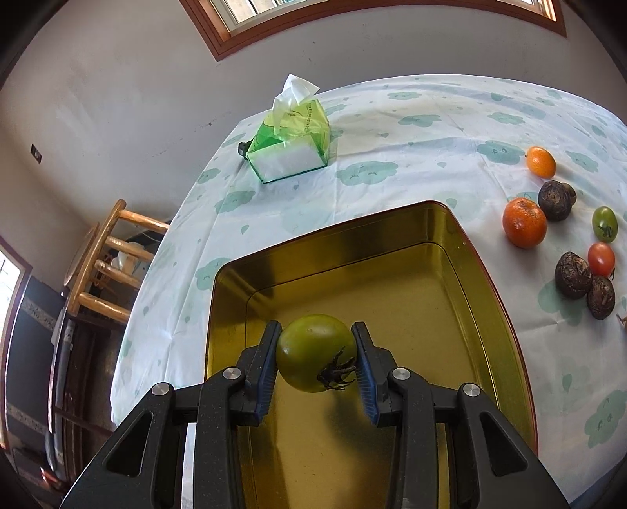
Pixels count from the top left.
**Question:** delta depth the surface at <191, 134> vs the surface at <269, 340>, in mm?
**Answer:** 814 mm

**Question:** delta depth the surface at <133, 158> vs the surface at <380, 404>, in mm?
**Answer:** 938 mm

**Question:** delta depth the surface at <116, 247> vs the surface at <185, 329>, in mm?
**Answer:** 320 mm

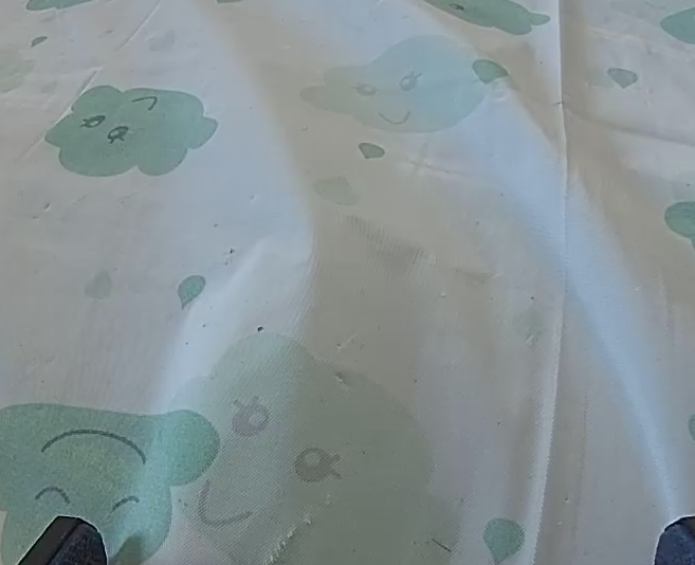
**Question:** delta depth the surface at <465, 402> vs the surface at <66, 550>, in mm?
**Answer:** 33 mm

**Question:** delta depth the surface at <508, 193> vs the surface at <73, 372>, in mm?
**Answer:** 28 mm

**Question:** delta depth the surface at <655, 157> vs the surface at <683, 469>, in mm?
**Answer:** 66 mm

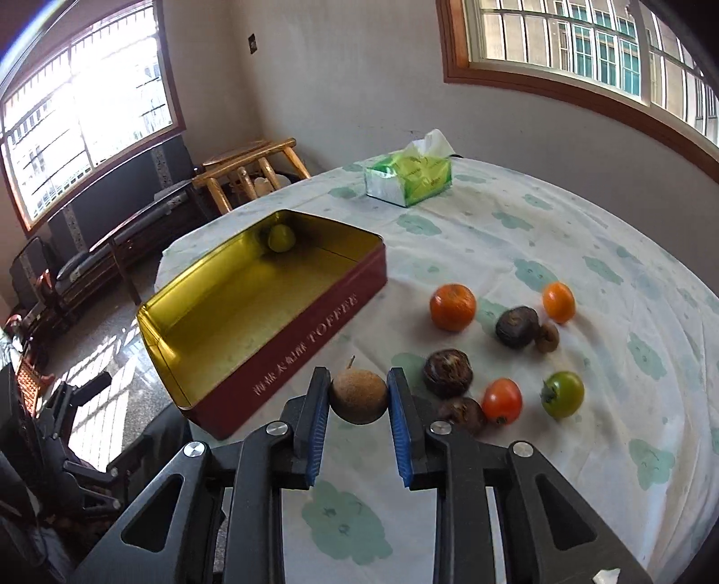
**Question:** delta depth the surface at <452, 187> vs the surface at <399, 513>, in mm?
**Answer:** 322 mm

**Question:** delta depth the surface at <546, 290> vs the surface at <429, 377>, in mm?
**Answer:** 38 mm

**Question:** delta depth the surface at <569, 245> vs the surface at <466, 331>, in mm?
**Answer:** 75 mm

